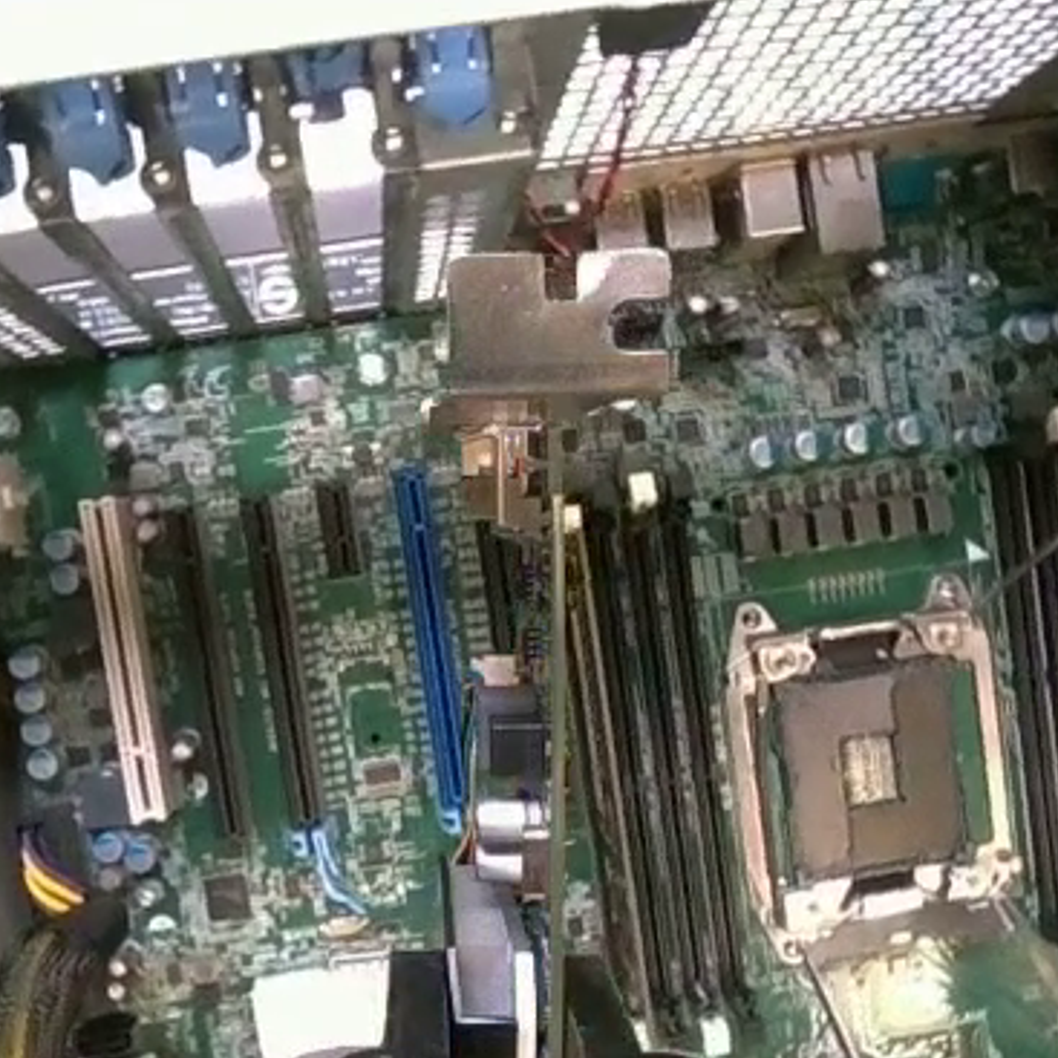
the CPU socket at (866, 739) depth (from camera): 31.4 cm
the motherboard at (880, 840) depth (from camera): 31.5 cm
width of the CPU socket at (866, 739) in scene: 7.7 cm
d(the CPU socket at (866, 739), the motherboard at (880, 840)): 2.8 cm
